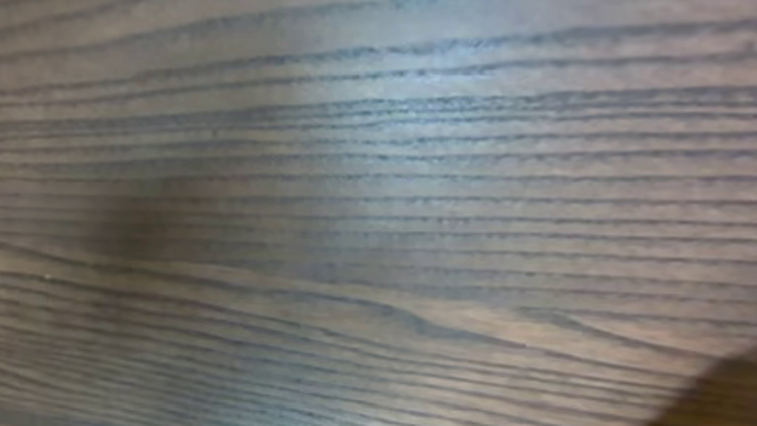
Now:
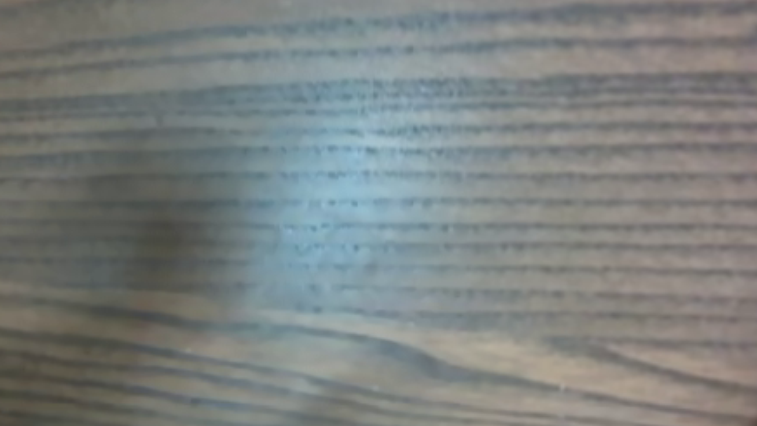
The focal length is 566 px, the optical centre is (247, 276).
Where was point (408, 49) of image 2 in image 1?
[420, 72]
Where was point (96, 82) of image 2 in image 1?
[166, 104]
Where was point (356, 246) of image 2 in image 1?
[367, 233]
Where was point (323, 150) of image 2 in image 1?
[344, 157]
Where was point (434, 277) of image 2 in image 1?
[429, 258]
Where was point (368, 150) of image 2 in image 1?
[381, 157]
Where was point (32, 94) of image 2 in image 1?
[118, 114]
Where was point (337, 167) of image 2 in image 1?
[354, 171]
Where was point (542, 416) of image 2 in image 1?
[507, 366]
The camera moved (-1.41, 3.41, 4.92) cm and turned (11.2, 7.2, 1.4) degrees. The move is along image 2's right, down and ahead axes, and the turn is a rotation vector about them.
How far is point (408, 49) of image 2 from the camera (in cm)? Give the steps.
In image 1: (420, 72)
Lens distortion: small
With the camera's turn undone = (420, 72) rotated by (-11.2, -7.2, -1.4) degrees = (335, 191)
Shift in y = 191 - 49 = 142 px
Pixels from centre = 191 - 276 = -85 px
Depth = (focal length * move down - pixels from centre * move ahead) / shift = (566 * 3.41 - (-85) * 4.92) / 142 = (1930.06 - (-418.2)) / 142 = 2348.26 / 142 = 16.5 cm
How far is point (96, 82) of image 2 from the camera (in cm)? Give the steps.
In image 1: (166, 104)
Lens distortion: small
With the camera's turn undone = (166, 104) rotated by (-11.2, -7.2, -1.4) degrees = (93, 220)
Shift in y = 220 - 82 = 138 px
Pixels from centre = 220 - 276 = -56 px
Depth = (focal length * move down - pixels from centre * move ahead) / shift = (566 * 3.41 - (-56) * 4.92) / 138 = (1930.06 - (-275.52)) / 138 = 2205.58 / 138 = 16.0 cm
